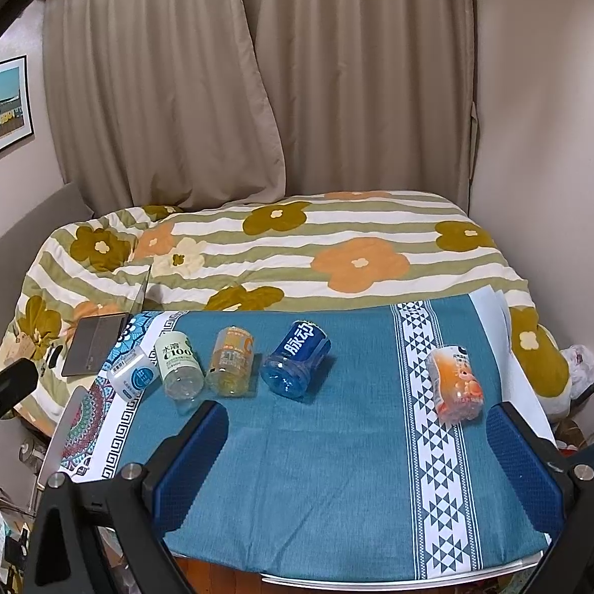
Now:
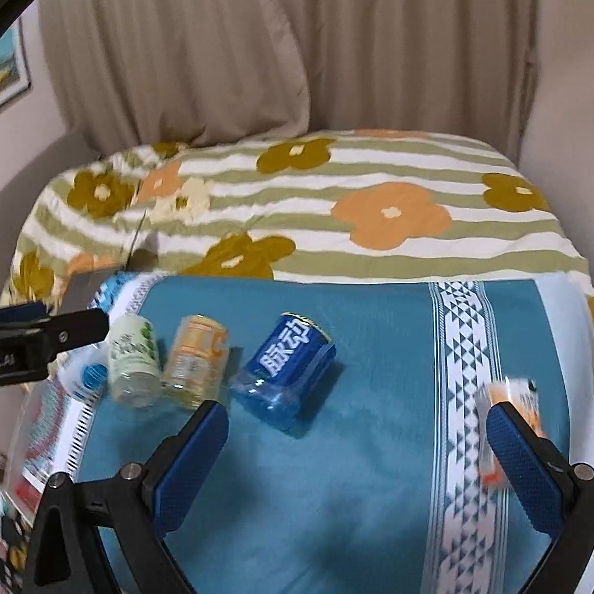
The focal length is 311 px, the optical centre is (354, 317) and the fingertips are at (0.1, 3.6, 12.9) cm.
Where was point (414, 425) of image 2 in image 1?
[387, 388]
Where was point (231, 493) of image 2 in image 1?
[261, 451]
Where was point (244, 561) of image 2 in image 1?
[271, 503]
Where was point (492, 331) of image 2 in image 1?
[436, 329]
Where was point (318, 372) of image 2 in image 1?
[320, 356]
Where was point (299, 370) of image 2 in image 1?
[309, 351]
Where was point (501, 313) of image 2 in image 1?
[444, 318]
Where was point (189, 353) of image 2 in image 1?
[230, 349]
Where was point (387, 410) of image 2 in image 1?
[368, 381]
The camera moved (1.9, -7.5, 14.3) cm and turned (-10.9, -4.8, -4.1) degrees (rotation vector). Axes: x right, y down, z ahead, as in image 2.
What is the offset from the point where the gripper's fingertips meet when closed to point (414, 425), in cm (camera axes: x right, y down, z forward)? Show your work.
Match in image 1: (387, 388)
Lens distortion: small
With the camera's turn undone = (387, 388) rotated by (10.9, 4.8, 4.1) degrees = (409, 331)
Parallax in y = 331 - 425 = -94 px
Pixels from centre = 331 - 317 = 14 px
Depth = (focal length * move down - pixels from centre * move ahead) / parallax = (311 * (-7.5) - 14 * 14.3) / (-94) = (-2332.5 - 200.2) / (-94) = -2532.7 / (-94) = 26.9 cm
Right of the camera ≈ 5.6 cm
Down from the camera ≈ 9.9 cm
Offset = (right, down, depth) - fingertips = (5.6, 9.9, 26.9) - (0.1, 3.6, 12.9) = (5.5, 6.3, 14.0) cm
Is that point where the fingertips would close? no
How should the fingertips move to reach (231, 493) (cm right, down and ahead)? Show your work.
Match in image 1: (261, 451)
Lens distortion: too large to triangulate
Depth ≈ 22.9 cm
Right of the camera ≈ -11.0 cm
Down from the camera ≈ 15.8 cm
Offset = (right, down, depth) - fingertips = (-11.0, 15.8, 22.9) - (0.1, 3.6, 12.9) = (-11.1, 12.2, 10.0) cm
Is that point where the fingertips would close? no
